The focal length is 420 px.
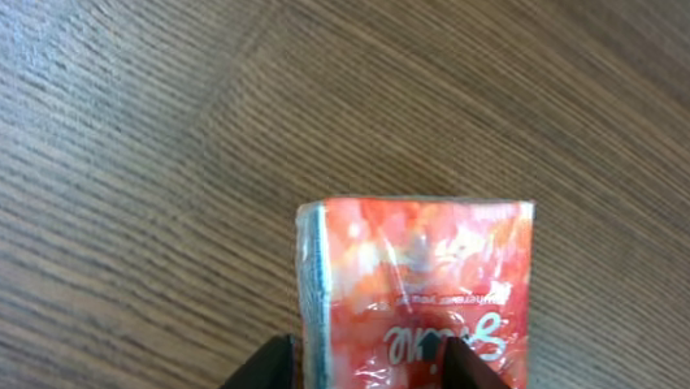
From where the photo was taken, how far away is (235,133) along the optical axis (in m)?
0.110

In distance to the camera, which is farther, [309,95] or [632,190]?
[632,190]

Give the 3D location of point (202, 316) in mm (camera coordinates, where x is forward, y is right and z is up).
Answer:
(105, -35, -30)

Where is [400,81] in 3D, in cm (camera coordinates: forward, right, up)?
(12.1, 1.6, 3.2)

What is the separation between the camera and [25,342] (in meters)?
0.096

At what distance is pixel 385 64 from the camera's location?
0.395ft

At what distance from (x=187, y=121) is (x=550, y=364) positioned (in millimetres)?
126

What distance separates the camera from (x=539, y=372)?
124 mm

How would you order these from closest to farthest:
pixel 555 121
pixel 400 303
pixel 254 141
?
pixel 400 303 → pixel 254 141 → pixel 555 121

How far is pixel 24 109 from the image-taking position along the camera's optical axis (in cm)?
10.0

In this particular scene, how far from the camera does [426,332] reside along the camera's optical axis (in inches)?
3.43

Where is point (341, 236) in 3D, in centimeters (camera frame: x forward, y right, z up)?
(8.4, -0.1, -0.8)

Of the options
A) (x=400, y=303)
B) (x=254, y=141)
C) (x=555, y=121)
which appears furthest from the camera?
(x=555, y=121)

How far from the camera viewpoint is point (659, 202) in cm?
13.9

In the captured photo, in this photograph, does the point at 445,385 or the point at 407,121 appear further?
the point at 407,121

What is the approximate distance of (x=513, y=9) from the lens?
13.1 cm

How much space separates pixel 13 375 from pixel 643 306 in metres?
0.178

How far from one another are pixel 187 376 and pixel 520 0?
0.145 metres

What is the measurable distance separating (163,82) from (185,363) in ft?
0.226

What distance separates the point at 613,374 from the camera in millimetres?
130

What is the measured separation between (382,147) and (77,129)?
0.247ft

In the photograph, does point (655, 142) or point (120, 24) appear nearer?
point (120, 24)

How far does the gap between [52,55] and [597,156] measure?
0.156 metres
